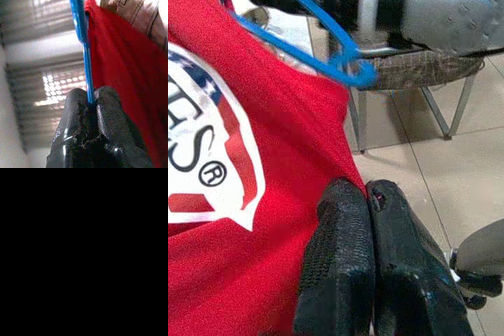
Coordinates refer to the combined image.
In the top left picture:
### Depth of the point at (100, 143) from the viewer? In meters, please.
0.061 m

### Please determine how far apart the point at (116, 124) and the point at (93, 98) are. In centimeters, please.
1.9 cm

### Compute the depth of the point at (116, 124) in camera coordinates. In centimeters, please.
6.4 cm

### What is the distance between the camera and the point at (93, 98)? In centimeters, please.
7.9 cm

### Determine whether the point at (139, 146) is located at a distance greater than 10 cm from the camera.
No

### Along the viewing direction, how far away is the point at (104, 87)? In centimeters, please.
8.7 cm

